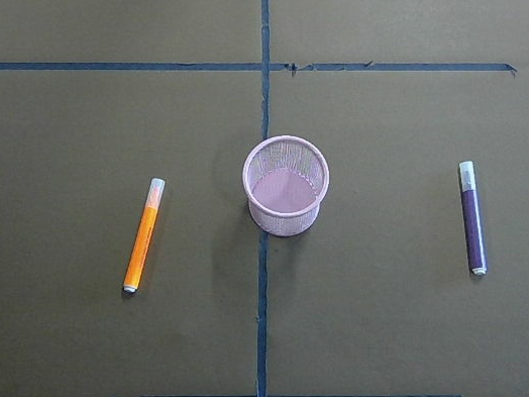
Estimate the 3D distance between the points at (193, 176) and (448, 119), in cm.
32.2
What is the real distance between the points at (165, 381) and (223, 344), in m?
0.073
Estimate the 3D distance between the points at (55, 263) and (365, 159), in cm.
38.4
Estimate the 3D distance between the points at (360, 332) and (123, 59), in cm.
44.7
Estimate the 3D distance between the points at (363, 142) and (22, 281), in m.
0.429
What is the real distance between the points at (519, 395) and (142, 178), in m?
0.489
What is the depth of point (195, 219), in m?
0.829
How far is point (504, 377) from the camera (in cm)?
76.9
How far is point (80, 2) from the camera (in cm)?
93.1
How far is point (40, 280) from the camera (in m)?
0.798
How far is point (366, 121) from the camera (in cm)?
87.3
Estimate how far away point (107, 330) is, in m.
0.785
